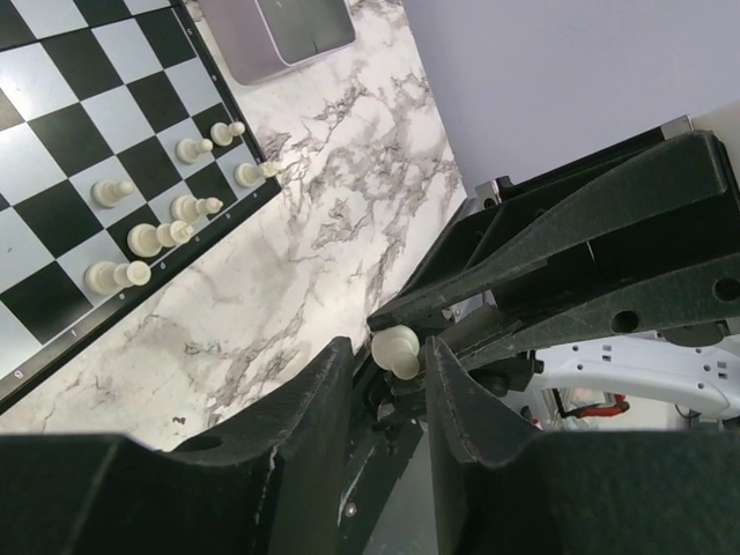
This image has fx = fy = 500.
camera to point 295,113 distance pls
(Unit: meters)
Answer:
0.453
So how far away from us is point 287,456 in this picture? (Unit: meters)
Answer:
0.071
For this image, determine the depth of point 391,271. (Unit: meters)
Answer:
0.559
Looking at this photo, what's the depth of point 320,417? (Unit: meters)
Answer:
0.095
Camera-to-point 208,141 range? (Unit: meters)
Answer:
0.330
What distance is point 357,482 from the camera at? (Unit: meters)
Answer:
0.476
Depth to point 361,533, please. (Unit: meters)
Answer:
0.473
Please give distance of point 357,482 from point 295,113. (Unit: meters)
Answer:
0.346
